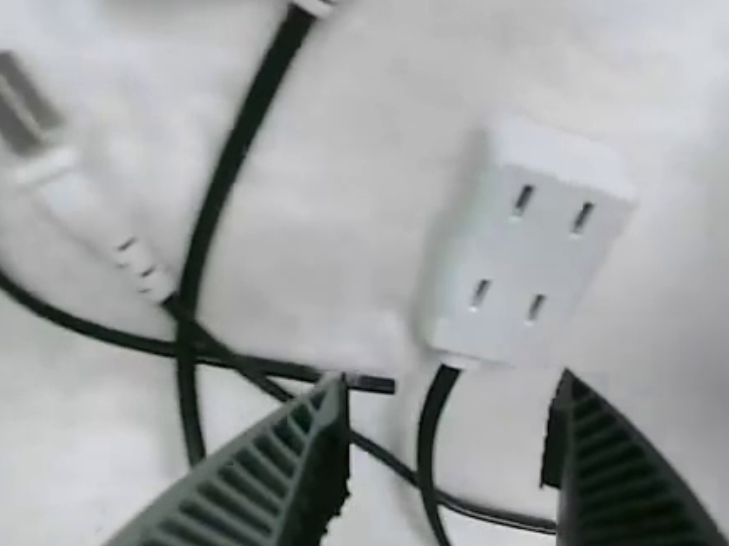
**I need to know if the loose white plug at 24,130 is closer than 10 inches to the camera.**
yes

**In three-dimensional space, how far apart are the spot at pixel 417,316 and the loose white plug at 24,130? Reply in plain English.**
Roughly 3.4 inches.

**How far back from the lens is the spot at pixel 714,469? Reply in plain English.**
It's roughly 8.0 inches from the lens.

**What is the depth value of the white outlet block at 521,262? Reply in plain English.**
Somewhere near 6.0 inches.

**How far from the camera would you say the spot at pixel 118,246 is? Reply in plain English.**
Looks like 6.1 inches.

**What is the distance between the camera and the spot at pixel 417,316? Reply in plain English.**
Approximately 6.6 inches.

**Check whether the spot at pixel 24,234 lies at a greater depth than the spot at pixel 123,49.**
yes

